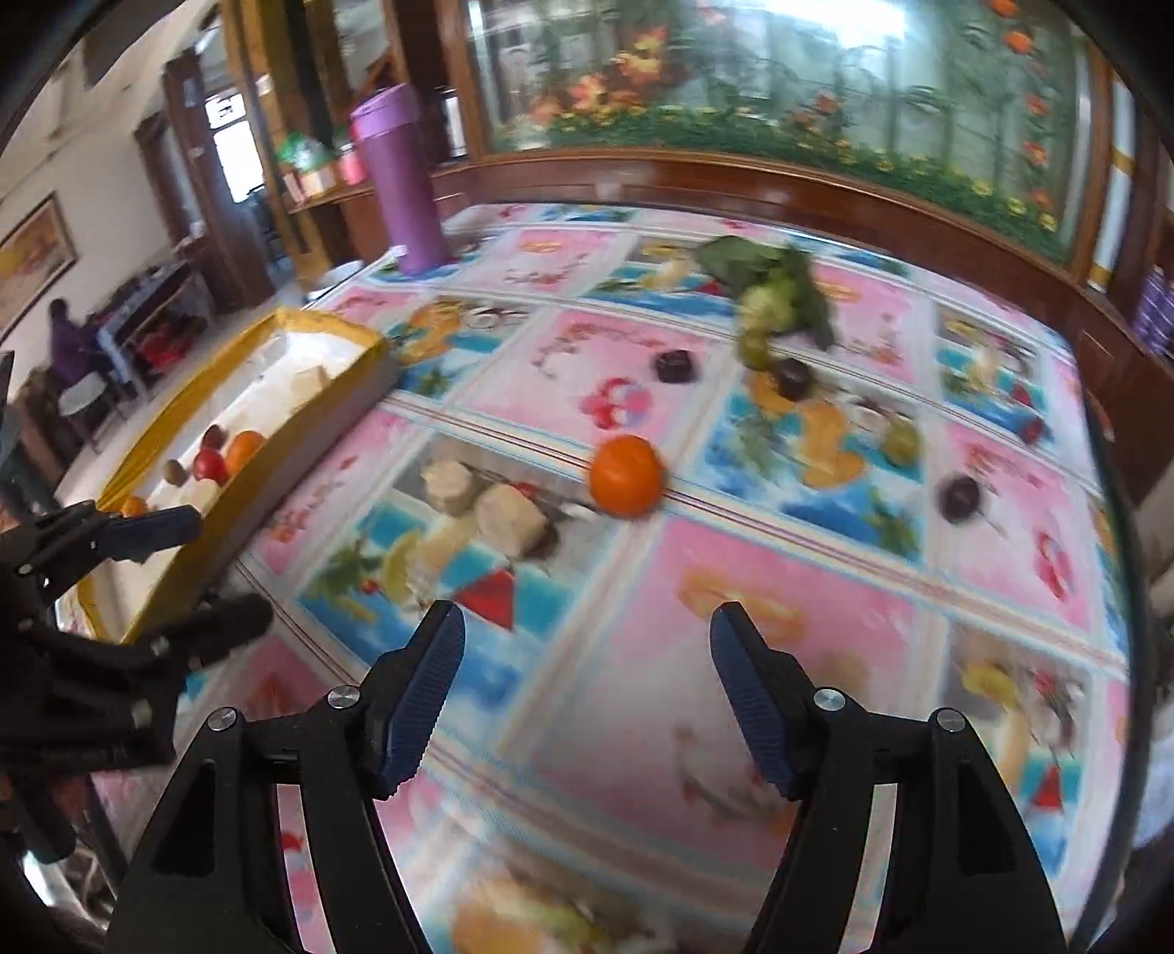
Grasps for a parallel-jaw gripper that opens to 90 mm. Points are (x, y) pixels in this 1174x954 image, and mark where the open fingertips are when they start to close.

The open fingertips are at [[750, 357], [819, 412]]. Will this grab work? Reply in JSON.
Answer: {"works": false, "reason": "blocked"}

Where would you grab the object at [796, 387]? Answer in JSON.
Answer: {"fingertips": [[745, 388], [825, 375]]}

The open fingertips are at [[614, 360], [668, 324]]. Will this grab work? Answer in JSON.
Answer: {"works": false, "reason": "misses"}

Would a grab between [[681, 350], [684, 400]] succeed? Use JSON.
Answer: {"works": true}

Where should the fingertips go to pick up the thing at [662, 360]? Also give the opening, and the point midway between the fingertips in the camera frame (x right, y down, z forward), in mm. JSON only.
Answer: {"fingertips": [[656, 391], [695, 359]], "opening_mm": 42, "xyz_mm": [56, -69, 261]}

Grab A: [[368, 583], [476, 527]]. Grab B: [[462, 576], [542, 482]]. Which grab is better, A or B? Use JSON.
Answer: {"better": "B", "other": "finger_hits_object"}

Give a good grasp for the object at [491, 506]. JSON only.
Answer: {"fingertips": [[478, 563], [546, 503]]}

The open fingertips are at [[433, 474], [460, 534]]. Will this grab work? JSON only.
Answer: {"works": true}

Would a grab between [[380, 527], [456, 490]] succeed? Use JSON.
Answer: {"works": false, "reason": "finger_hits_object"}

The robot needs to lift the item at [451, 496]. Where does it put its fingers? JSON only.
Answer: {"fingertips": [[418, 517], [494, 477]]}

